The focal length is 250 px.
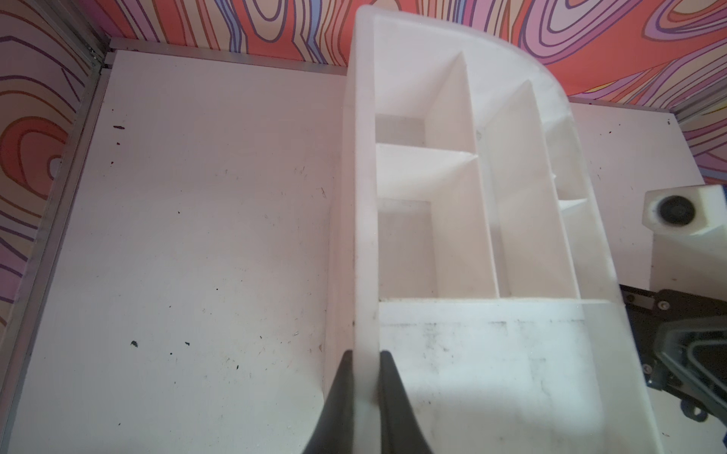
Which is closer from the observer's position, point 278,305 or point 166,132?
point 278,305

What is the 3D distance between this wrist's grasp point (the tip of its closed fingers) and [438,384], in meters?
0.070

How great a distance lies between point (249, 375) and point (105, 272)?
0.204 meters

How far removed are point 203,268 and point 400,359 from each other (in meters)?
0.285

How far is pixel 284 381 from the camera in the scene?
299mm

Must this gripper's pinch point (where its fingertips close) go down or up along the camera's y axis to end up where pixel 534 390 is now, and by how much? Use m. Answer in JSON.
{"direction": "down", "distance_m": 0.041}

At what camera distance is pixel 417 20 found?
15.2 centimetres

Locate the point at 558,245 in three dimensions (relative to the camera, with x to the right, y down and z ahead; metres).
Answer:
(0.127, 0.014, 0.166)

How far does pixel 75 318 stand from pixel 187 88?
312 mm

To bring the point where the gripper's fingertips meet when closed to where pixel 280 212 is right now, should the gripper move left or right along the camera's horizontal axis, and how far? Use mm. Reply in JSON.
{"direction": "left", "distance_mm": 119}

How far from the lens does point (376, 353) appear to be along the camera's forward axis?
0.087 meters

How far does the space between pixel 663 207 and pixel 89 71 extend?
715 mm

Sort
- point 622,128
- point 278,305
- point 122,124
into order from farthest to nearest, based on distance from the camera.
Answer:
point 622,128 → point 122,124 → point 278,305

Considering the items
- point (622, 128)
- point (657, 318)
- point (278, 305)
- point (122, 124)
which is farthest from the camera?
point (622, 128)

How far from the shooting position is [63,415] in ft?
0.845

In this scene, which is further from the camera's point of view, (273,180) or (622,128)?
(622,128)

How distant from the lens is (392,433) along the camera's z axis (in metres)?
0.060

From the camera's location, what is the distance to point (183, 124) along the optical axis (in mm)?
366

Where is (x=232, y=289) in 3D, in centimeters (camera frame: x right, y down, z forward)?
(-16.6, 7.8, 31.7)

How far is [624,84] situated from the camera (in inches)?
21.40

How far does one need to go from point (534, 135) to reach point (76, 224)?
0.489 m

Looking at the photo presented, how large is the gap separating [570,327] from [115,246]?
0.459 meters

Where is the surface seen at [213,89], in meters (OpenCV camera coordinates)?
(-0.234, -0.192, 0.390)

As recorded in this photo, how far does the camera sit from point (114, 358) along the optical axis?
0.910 ft

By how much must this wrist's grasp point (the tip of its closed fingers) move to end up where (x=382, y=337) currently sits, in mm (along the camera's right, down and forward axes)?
(9, 7, 40)

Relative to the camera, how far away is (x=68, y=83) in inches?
14.67
